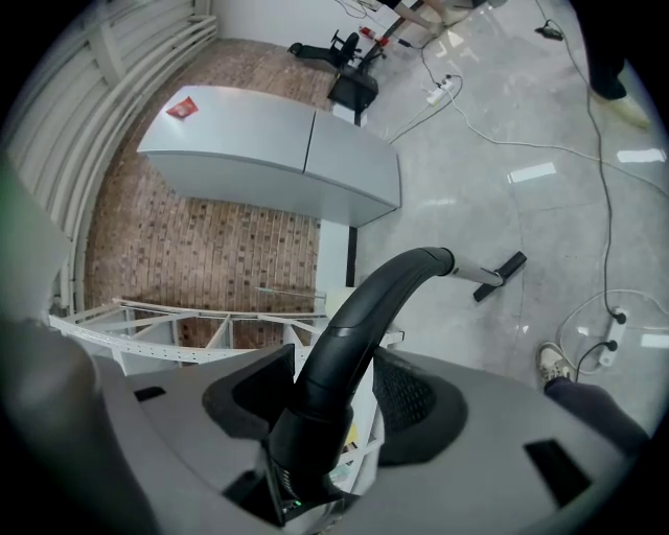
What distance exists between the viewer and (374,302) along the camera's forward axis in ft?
0.320

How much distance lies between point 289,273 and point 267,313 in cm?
36.1

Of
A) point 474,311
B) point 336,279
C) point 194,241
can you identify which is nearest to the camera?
point 474,311

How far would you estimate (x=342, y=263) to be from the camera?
140.8 cm

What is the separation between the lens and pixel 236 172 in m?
0.666

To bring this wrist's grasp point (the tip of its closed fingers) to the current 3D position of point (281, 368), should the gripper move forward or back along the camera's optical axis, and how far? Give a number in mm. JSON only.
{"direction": "back", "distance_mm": 27}

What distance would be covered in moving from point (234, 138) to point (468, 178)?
1.130 m

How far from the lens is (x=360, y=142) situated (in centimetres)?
82.4

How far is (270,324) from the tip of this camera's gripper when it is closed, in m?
1.225

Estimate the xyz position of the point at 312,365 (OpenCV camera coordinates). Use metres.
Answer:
(-0.013, 0.059, 0.091)

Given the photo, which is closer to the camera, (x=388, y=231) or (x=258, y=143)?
(x=258, y=143)

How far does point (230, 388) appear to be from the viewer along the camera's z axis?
0.044m

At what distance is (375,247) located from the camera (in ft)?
3.942

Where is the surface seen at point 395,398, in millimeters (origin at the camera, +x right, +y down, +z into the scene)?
(33, 68, 67)

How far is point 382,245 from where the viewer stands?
113.9 centimetres

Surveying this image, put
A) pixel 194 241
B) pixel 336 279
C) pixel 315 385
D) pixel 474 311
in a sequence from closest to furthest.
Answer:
pixel 315 385, pixel 474 311, pixel 194 241, pixel 336 279

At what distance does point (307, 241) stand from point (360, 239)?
1.532 ft

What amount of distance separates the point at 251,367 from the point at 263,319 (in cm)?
110.8

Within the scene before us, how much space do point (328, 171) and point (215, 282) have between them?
1064 mm

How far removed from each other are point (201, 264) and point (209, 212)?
0.397 meters

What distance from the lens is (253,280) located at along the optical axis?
112.8cm

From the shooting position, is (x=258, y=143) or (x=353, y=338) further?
(x=258, y=143)

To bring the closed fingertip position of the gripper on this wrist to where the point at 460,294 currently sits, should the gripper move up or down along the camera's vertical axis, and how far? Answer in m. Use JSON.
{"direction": "down", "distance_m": 0.053}

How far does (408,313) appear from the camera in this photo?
87.8 cm

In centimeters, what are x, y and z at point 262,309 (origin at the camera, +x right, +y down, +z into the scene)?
(-54.5, 30.0, 115.4)

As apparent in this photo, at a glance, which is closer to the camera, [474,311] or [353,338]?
[353,338]

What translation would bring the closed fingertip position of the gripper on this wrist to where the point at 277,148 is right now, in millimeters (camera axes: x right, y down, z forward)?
(-256, -637, 512)
